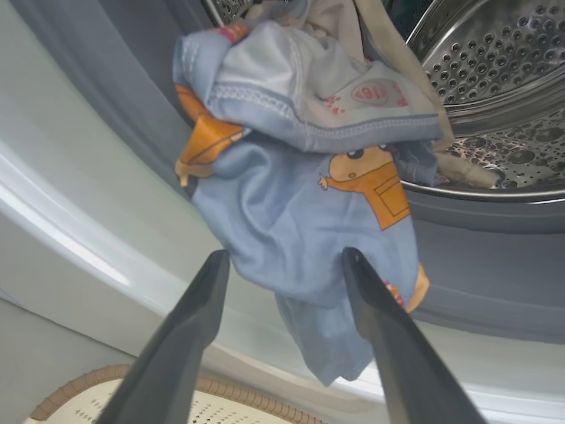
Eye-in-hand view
Comparing the point at (66,407) with the point at (345,172), the object at greater depth is the point at (66,407).
In the real scene, the point at (85,390) and the point at (415,150) are separated by 29.6 cm, point to point.
The camera sees the point at (73,376) at a depth of 24.5 cm.
The real-world distance between the point at (73,376) and the point at (389,213) is approximately 29.6 cm.
The front-to-back separation from the point at (415,150) back to the point at (23,401) is 7.7 cm.
